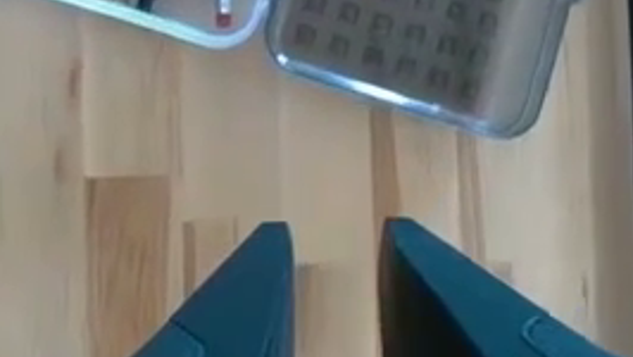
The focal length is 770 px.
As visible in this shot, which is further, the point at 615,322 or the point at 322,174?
the point at 615,322

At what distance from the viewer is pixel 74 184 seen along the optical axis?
0.34m

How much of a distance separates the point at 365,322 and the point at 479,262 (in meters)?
0.07

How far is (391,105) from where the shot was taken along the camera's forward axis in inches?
14.75

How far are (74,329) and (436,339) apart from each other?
0.975 ft

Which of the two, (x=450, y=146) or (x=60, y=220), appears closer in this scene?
(x=60, y=220)

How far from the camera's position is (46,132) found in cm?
33.7

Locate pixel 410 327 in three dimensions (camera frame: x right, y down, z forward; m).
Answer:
(0.010, 0.016, 0.086)

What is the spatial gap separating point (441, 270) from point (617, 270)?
1.156 feet

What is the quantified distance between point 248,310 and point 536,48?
34.1 cm

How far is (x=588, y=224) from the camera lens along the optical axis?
1.326ft

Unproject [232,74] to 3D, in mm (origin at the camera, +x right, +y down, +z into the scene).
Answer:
(-40, -49, 356)

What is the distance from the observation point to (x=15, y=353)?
33.8cm

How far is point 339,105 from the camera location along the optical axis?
0.37 metres

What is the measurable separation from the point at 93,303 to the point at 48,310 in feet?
0.07

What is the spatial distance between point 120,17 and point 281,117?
88 mm

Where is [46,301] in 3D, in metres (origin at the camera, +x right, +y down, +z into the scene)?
(-0.121, 0.055, 0.340)

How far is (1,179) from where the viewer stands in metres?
0.33

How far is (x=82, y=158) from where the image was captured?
13.43 inches

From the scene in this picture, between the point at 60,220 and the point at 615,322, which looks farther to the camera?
the point at 615,322

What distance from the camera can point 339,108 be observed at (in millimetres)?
370
